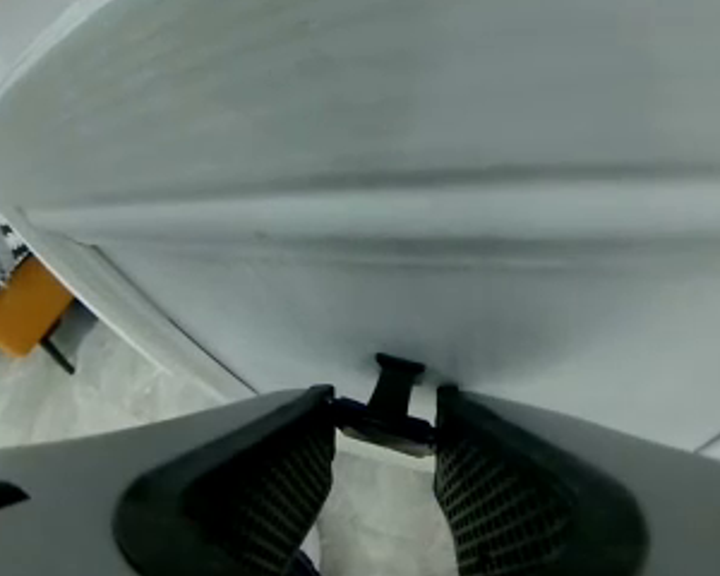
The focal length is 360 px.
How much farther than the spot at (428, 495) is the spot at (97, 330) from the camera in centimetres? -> That's about 51.5cm.
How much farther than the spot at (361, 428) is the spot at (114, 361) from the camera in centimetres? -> That's about 83.2cm.
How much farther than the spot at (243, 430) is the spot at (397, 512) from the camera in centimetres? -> That's about 44.6cm.
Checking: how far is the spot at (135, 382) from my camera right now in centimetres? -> I'd say 87.7cm.
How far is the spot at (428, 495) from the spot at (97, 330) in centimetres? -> My estimate is 108.5cm.
